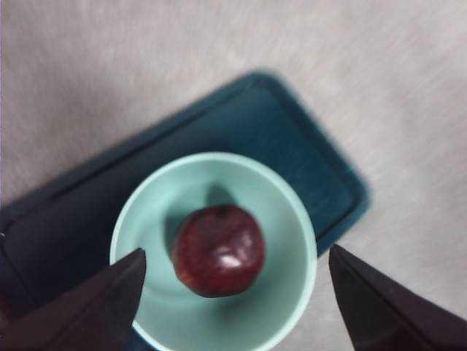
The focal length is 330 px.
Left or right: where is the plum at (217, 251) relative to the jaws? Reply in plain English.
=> Looks like left.
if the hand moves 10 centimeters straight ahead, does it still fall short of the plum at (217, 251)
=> no
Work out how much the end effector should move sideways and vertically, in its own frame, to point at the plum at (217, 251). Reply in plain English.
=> The gripper should go 1.4 centimeters left and 4.6 centimeters down.
